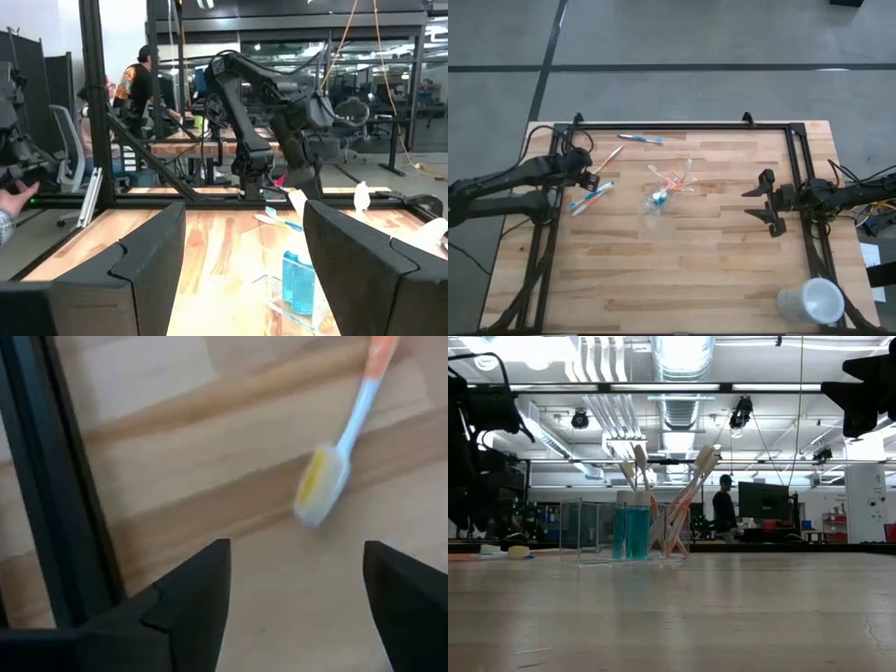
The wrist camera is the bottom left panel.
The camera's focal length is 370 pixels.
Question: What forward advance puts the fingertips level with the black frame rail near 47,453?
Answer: 4.7 cm

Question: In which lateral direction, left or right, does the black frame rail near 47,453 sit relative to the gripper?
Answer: left

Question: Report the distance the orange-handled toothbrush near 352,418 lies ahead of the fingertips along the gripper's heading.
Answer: 5.9 cm

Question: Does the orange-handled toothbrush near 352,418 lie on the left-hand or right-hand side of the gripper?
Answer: right

